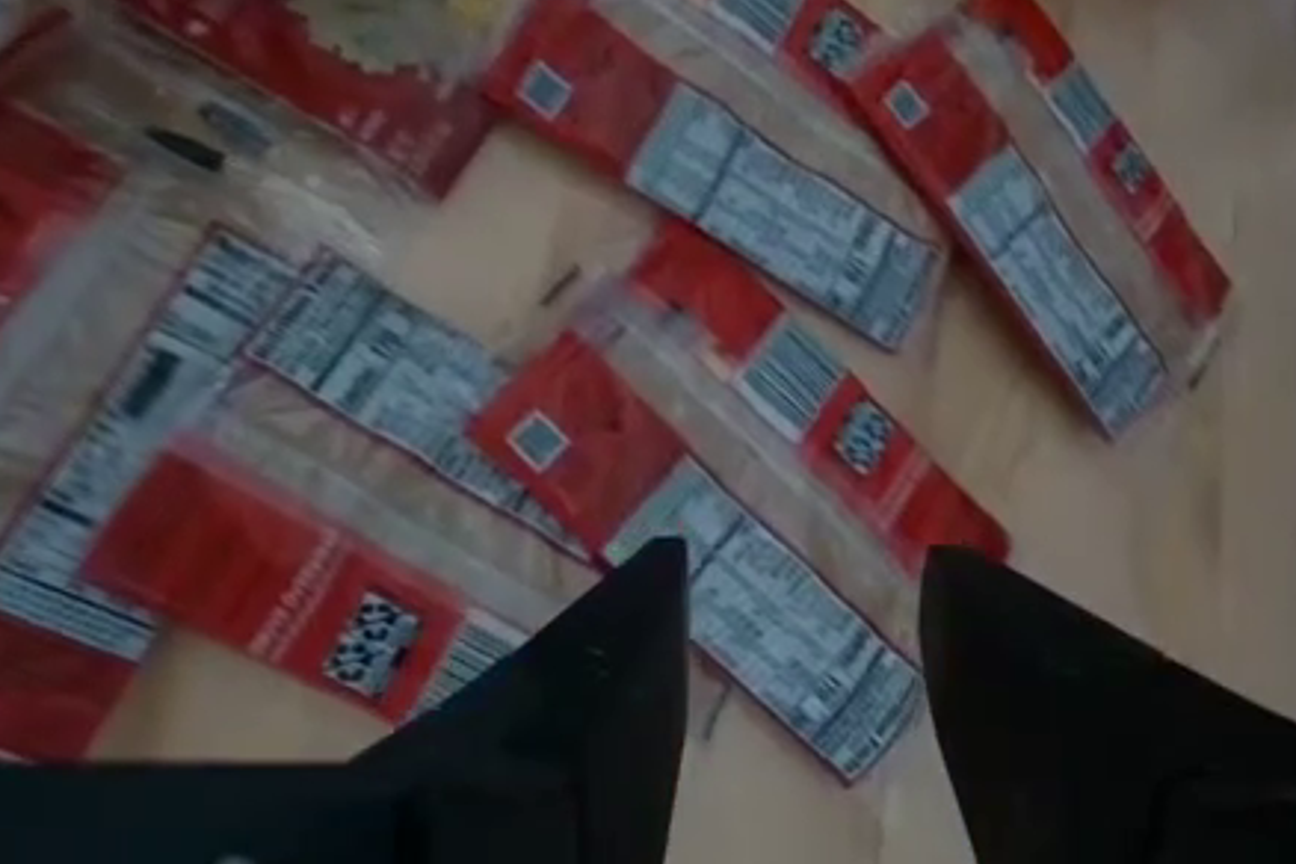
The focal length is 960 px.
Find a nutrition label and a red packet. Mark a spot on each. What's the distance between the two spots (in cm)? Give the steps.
Nutrition label: pixel (714, 176), depth: about 30.8 cm
Red packet: pixel (998, 128), depth: about 34.3 cm
Gap across the image: about 10.5 cm
Depth gap = 34.3 - 30.8 = 3.5 cm
Total distance = sqrt(gap across the image^2 + depth gap^2) = sqrt(10.5^2 + 3.5^2) = 11.1 cm
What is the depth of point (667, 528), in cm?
27.6
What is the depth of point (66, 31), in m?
0.247
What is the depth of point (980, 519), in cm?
32.6
